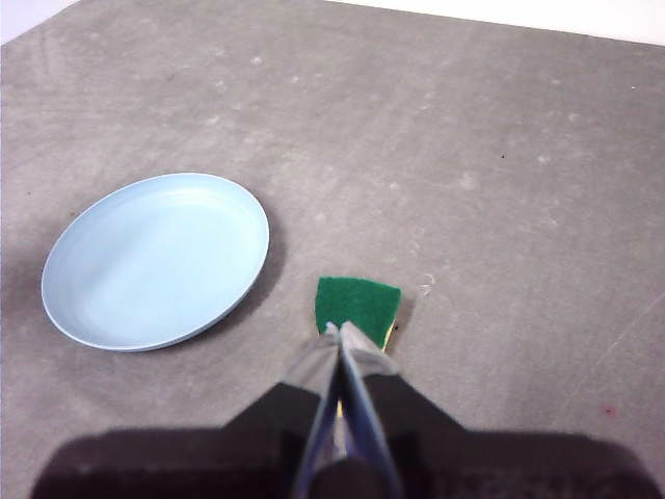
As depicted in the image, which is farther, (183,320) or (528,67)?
(528,67)

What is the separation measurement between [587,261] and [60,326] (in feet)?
1.453

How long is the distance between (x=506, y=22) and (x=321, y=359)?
2.347ft

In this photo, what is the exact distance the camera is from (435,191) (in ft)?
1.568

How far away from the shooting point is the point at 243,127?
1.874 feet

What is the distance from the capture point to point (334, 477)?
8.7 centimetres

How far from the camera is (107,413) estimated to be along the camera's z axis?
0.356 m

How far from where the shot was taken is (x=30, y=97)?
0.649 m

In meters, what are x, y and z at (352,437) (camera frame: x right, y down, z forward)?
(0.003, 0.043, 0.106)

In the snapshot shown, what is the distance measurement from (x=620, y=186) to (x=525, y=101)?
16.1cm

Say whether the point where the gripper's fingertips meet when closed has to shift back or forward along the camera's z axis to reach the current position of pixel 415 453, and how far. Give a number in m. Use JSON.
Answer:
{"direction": "back", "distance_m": 0.073}

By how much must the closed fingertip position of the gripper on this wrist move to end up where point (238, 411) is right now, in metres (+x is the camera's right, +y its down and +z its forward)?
(-0.076, 0.096, 0.216)

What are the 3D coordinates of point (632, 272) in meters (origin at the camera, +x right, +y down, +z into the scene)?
(0.246, 0.021, 0.398)

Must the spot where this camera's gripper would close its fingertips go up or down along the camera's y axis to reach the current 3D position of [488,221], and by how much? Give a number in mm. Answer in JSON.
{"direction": "up", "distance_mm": 51}

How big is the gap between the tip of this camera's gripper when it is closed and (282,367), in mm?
250

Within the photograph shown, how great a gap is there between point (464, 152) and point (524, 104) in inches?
4.47

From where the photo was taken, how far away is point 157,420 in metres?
0.350

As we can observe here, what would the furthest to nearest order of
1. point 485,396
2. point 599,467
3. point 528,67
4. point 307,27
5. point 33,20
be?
point 33,20
point 307,27
point 528,67
point 485,396
point 599,467

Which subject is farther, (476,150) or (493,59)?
(493,59)

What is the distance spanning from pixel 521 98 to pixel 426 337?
1.140ft

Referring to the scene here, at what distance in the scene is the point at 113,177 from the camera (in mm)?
529

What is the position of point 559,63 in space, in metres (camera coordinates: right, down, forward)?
(0.281, -0.237, 0.605)

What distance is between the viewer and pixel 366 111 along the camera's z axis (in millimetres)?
572

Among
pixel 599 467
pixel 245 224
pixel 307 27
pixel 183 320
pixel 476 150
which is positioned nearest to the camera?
pixel 599 467

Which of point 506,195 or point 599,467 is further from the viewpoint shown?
point 506,195

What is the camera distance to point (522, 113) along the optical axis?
21.49 inches

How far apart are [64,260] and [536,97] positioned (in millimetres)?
539
